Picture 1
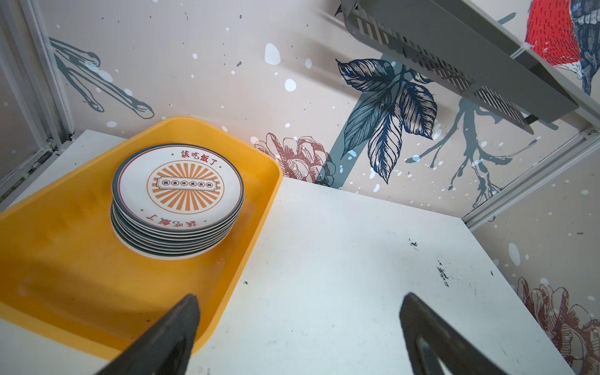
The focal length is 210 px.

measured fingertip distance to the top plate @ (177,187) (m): 0.32
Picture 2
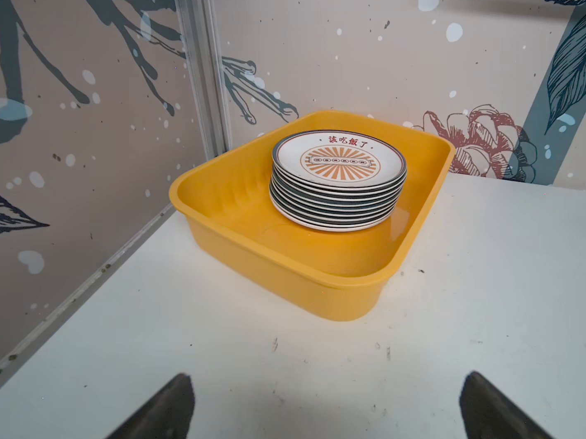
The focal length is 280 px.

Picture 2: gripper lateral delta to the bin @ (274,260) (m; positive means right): -0.04
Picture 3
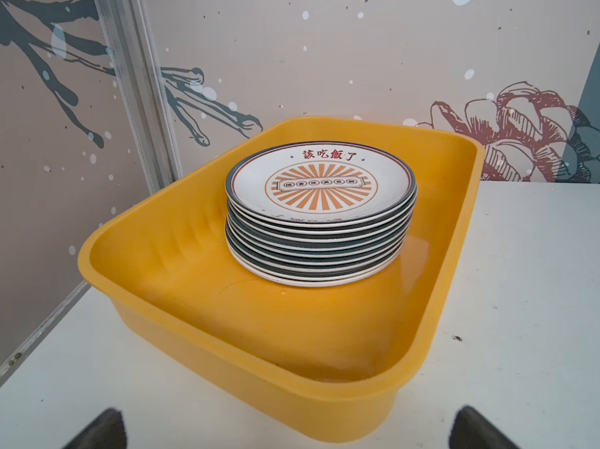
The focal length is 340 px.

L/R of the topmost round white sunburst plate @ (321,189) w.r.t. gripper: right
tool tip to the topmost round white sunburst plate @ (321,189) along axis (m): 0.25
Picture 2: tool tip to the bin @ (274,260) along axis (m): 0.12
